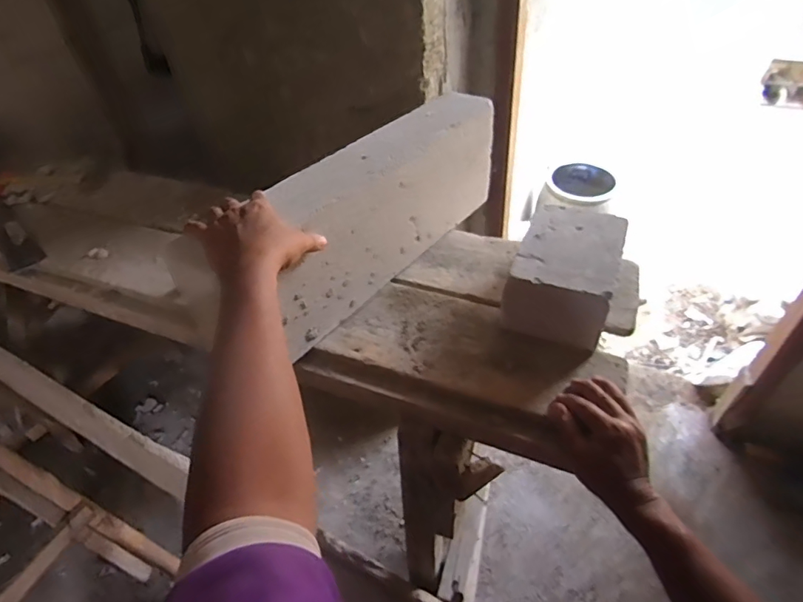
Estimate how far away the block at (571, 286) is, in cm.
68.6
